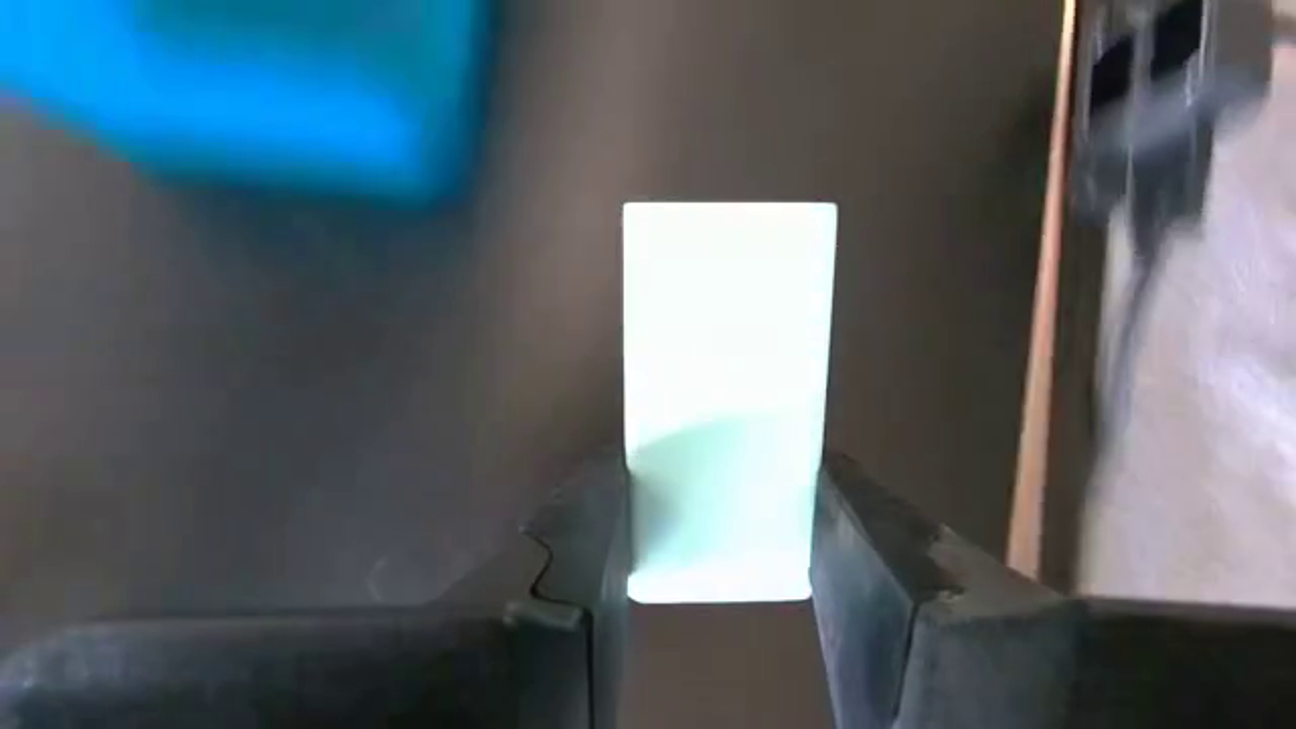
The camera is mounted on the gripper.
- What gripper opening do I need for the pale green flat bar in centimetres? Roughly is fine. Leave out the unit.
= 3
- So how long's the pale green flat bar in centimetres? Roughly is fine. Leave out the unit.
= 6
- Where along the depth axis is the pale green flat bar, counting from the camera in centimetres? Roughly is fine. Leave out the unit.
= 9
